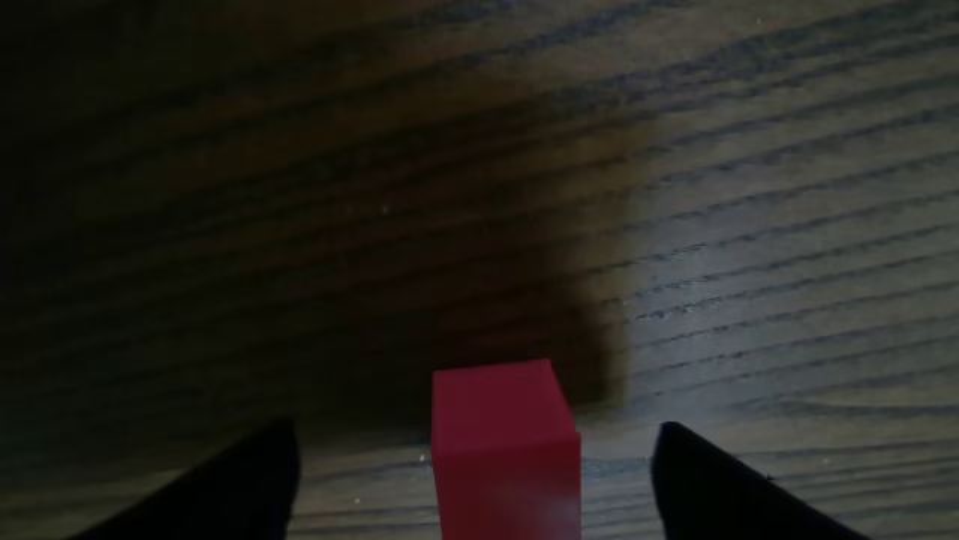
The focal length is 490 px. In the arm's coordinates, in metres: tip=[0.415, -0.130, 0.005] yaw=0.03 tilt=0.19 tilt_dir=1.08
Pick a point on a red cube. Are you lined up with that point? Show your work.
Red cube: pixel (504, 443)
Where the gripper would land: (471, 450)
Offset right in the picture ~ 0.004 m
Offset up in the picture ~ 0.012 m
Picture right, in the arm's axes = (cos(yaw), sin(yaw)) = (cos(0.03), sin(0.03)) = (1.000, 0.030)
Picture up, in the arm's axes = (-sin(yaw), cos(yaw)) = (-0.030, 1.000)
Move = offset right * picture right + offset up * picture up = 0.004 * (1.000, 0.030) + 0.012 * (-0.030, 1.000) = (0.004, 0.012) m
Target = tip + move = (0.415, -0.130) + (0.004, 0.012) = (0.419, -0.118) m
Distance to move = sqrt(0.004**2 + 0.012**2) = 0.013 m
Lined up (within 0.02 m)? 0.013 < 0.02, so yes
